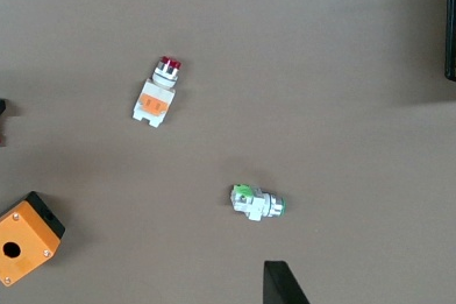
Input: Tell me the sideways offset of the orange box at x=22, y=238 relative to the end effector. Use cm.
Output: Left by 15.3 centimeters.
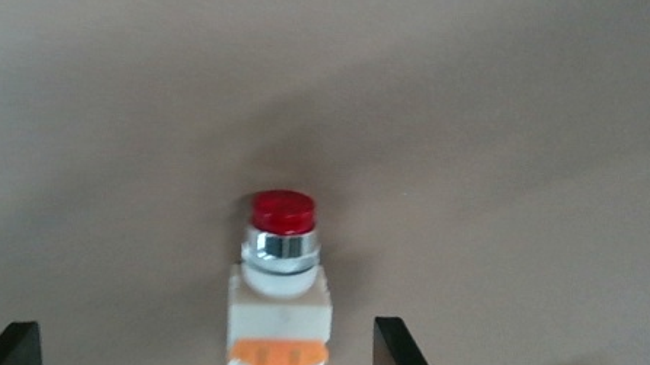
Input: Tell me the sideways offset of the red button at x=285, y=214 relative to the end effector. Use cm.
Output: Right by 2.4 centimeters.
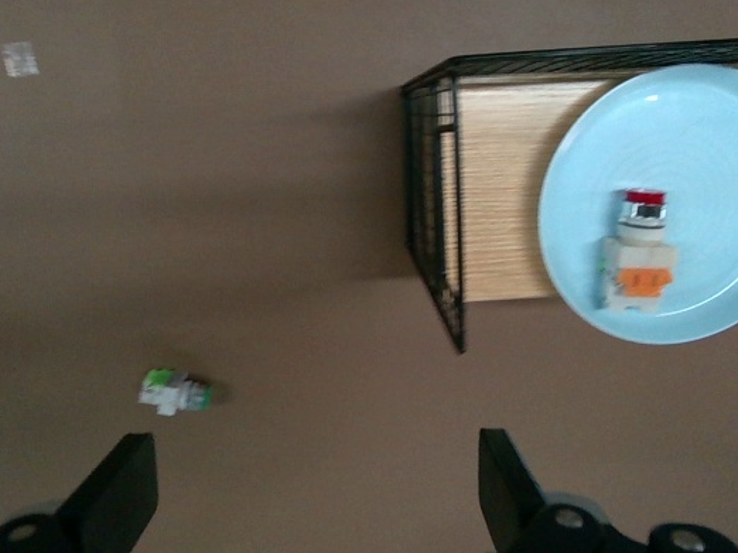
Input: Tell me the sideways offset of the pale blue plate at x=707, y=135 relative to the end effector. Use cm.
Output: Right by 24.2 centimeters.
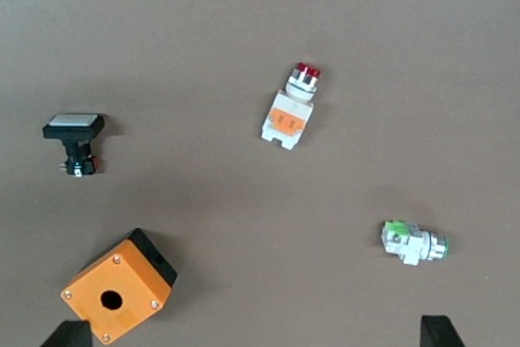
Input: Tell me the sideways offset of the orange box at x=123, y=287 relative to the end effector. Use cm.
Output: Left by 15.3 centimeters.
